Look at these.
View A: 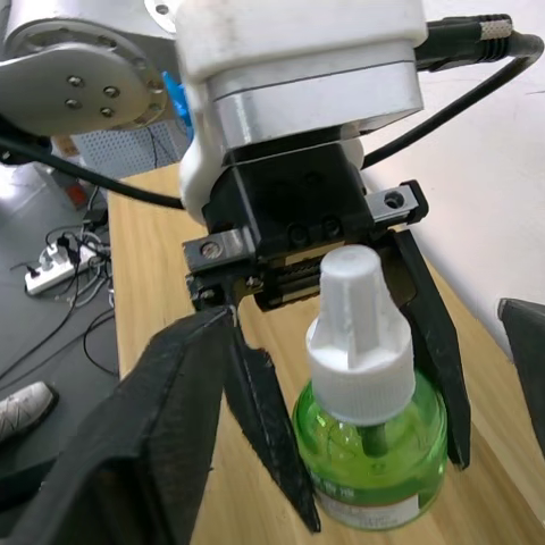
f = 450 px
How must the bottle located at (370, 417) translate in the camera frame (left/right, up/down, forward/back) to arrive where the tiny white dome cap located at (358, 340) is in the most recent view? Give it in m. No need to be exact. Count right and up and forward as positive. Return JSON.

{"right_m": 0.00, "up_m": 0.02, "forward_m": -0.01}

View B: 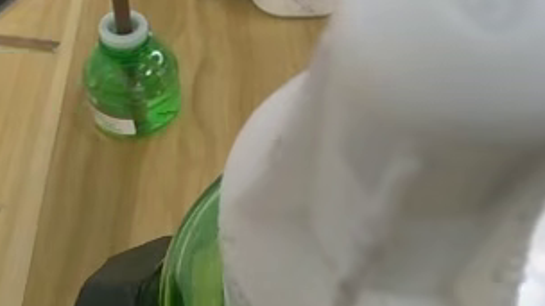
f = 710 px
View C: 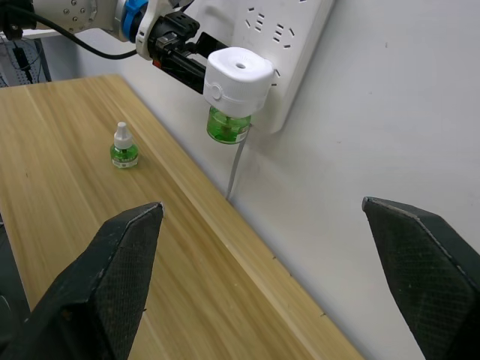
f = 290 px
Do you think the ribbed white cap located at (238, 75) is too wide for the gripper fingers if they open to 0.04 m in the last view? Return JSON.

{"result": true}

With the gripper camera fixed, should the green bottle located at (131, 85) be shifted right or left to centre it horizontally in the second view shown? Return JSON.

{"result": "right"}

